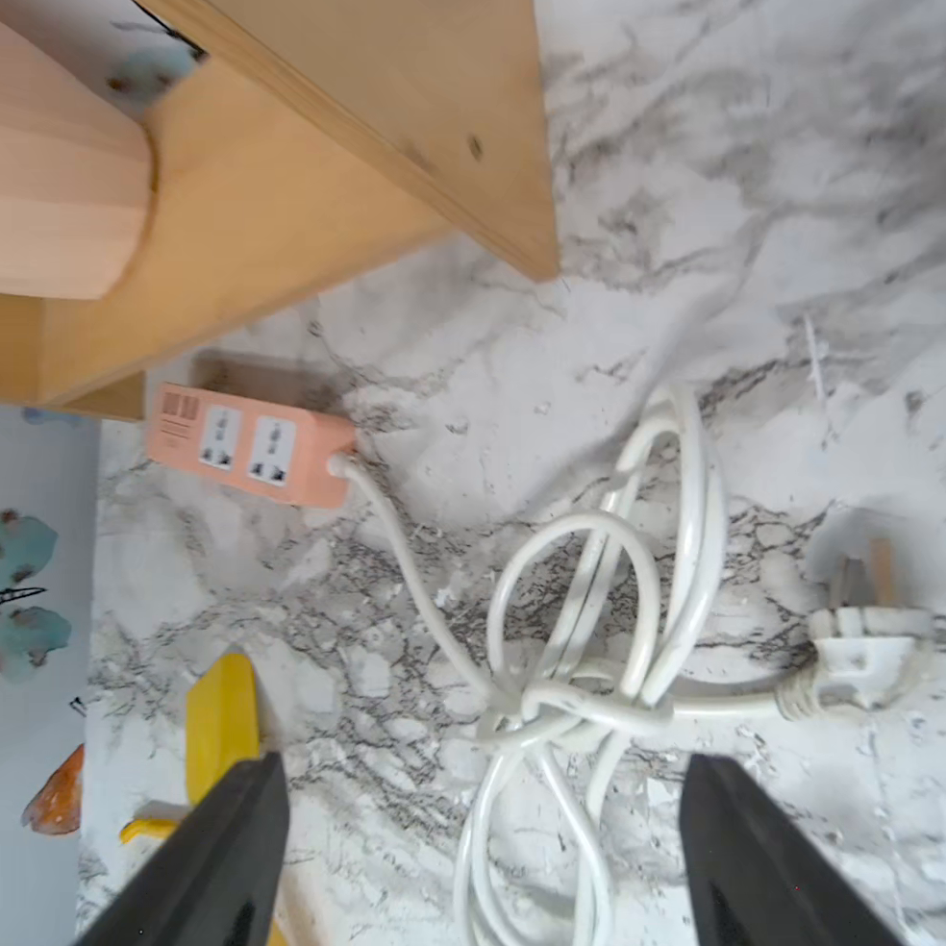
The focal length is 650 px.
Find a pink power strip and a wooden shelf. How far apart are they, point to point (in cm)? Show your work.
Pink power strip: at (252, 444), depth: about 36.2 cm
Wooden shelf: at (313, 13), depth: about 18.5 cm
Offset in the image plane: about 14.0 cm
Depth offset = 36.2 - 18.5 = 17.7 cm
Straight-line distance = sqrt(offset in the image plane^2 + depth offset^2) = sqrt(14.0^2 + 17.7^2) = 22.6 cm
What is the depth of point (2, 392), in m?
0.41
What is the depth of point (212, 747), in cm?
36.4
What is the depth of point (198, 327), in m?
0.33
